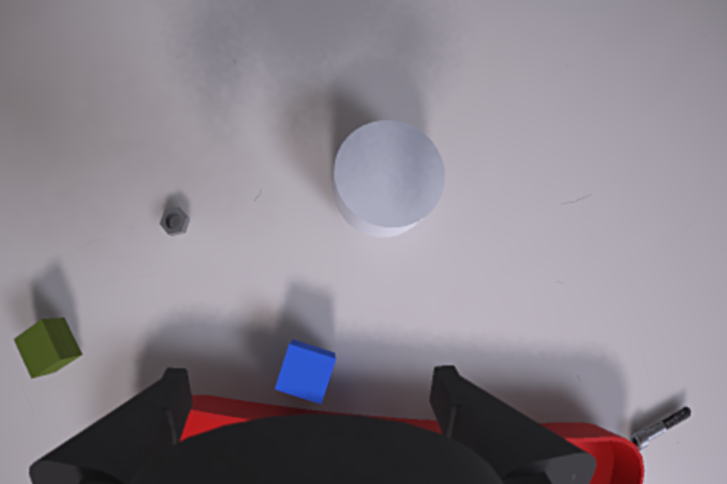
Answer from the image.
How much more must the gripper move forward for its fingers to be level with the block at pixel (305, 371), in cm? -> Looks like 5.7 cm.
What's the depth of the nut in this frame, in cm? -> I'd say 21.8 cm.
How far would my fingertips travel in a straight line to get to the cube at pixel (47, 347), in cm? -> Estimated at 15.0 cm.
Could you estimate how far the bolt is from the camera, in cm? -> Depth: 20.3 cm.
how much up/down does the arm need to go, in the gripper's own frame, to face the nut straight on
Answer in cm. -> Offset is 2.8 cm up.
Need depth of the cap from the camera. Answer in cm. -> Roughly 19.2 cm.
left/right + up/down from the gripper axis to the cap
Answer in cm. -> 3.4 cm right and 5.0 cm up in the end effector's frame.
How would you describe where the spot at (412, 19) is, relative to the fingers, on all three gripper axes, in cm? -> To get to the spot at (412, 19): 6.1 cm right, 13.6 cm up and 15.0 cm forward.
